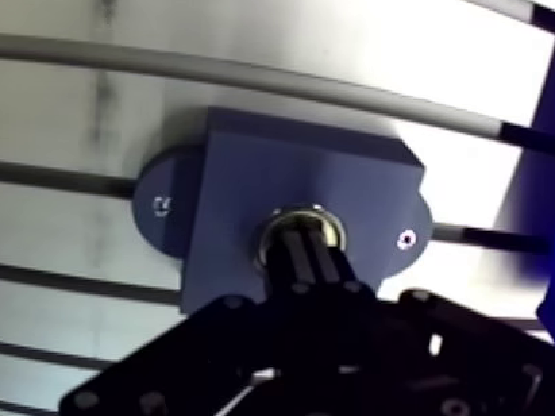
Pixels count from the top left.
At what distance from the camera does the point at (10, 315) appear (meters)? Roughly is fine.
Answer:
0.21 m.
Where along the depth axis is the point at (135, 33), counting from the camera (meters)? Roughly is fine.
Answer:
0.16 m.
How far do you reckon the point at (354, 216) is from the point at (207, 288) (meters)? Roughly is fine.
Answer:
0.06 m.
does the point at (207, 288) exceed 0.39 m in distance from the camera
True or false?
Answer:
False.
